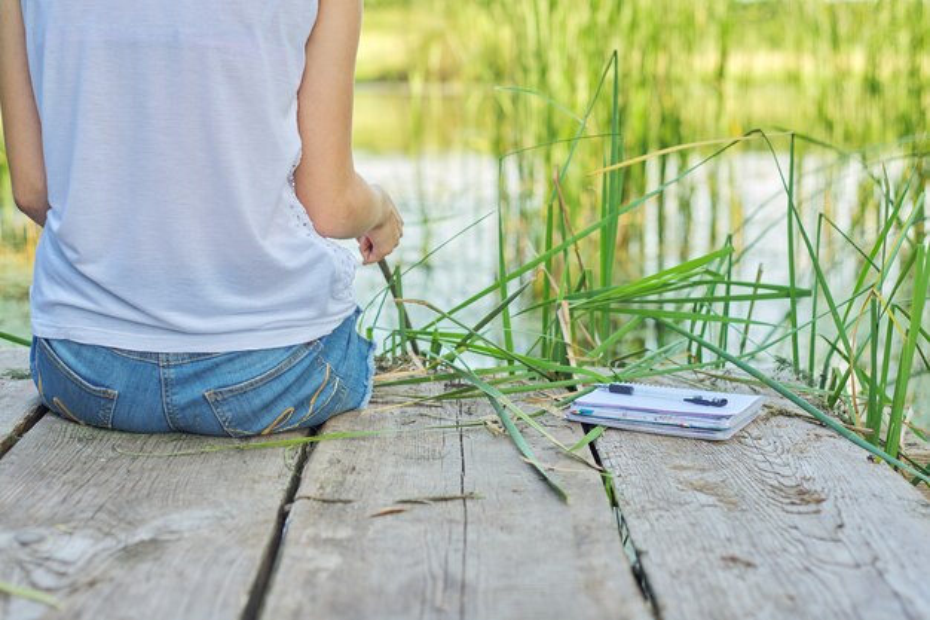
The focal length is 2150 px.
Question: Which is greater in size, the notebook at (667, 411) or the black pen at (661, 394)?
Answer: I'd go with the notebook.

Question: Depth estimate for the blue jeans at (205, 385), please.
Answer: Its depth is about 2.24 metres.

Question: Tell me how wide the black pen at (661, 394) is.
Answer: It measures about 0.01 metres.

